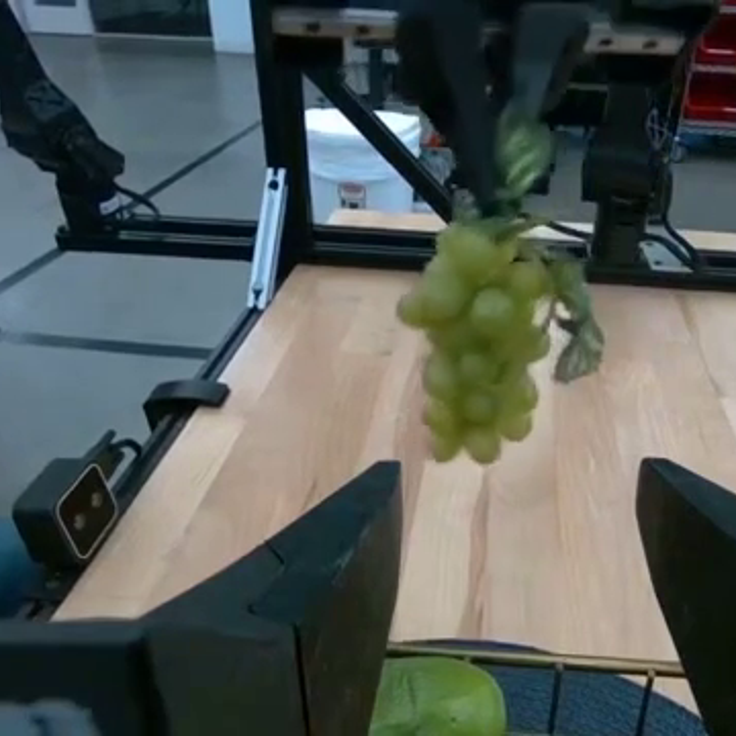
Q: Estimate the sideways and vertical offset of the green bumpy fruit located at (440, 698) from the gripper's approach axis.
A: 1.4 centimeters left, 8.7 centimeters down
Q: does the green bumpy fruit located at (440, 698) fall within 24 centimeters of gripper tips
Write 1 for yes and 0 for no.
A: 1
